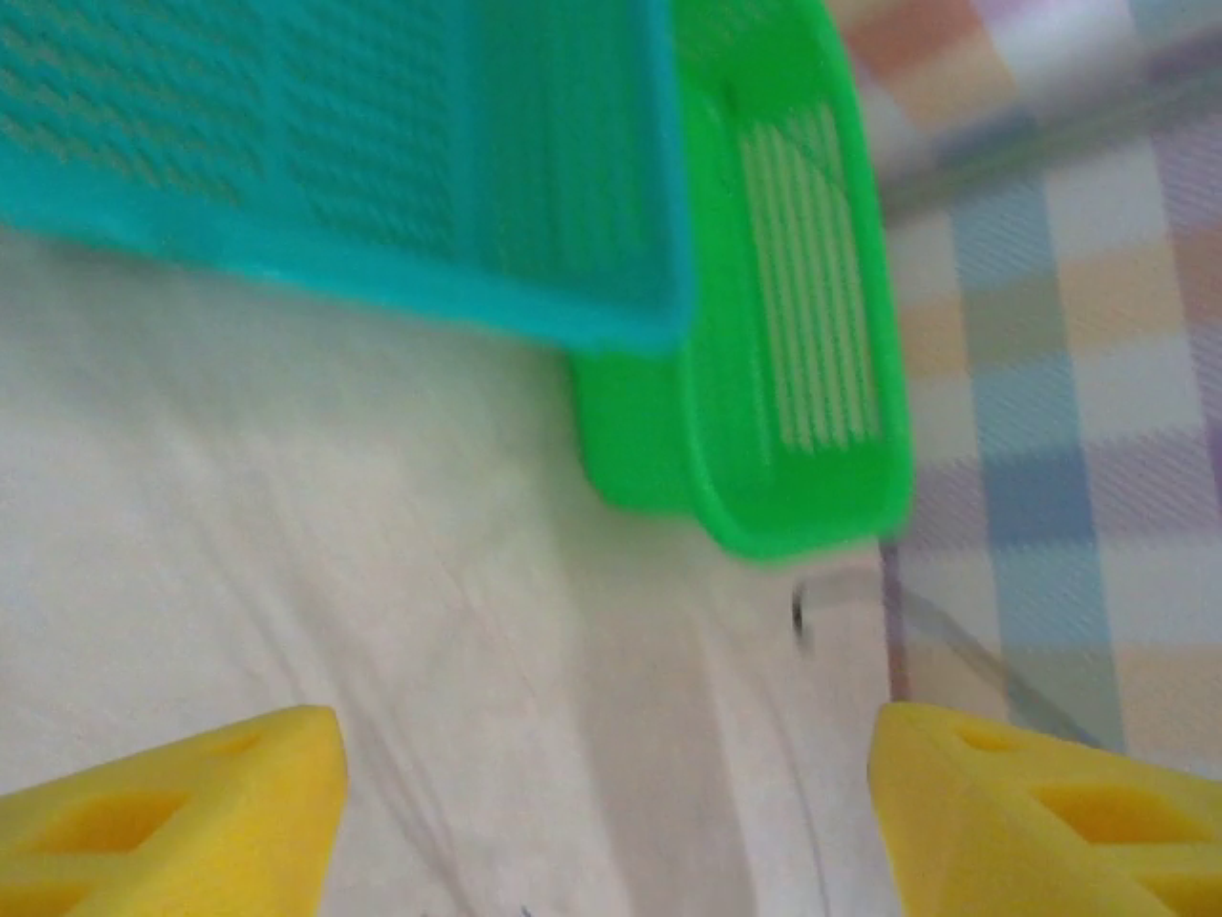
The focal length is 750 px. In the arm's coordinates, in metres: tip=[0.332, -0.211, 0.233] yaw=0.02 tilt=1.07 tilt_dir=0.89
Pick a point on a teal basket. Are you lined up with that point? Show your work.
Teal basket: at (440, 157)
Where the gripper would land if lowered vertically: (74, 705)
Error right in the image ≈ 0.104 m
Error up in the image ≈ 0.244 m
Image right, in the arm's axes = (cos(yaw), sin(yaw)) = (cos(0.02), sin(0.02)) = (1.000, 0.020)
Image up, in the arm's axes = (-sin(yaw), cos(yaw)) = (-0.020, 1.000)
Move = error right · image right + error up · image up = 0.104 · (1.000, 0.020) + 0.244 · (-0.020, 1.000) = (0.099, 0.246) m
Goal = tip + move = (0.332, -0.211) + (0.099, 0.246) = (0.431, 0.035) m
Length of the move = √(0.099² + 0.246²) = 0.265 m
Lined up (within 0.02 m)? 0.265 ≥ 0.02, so no
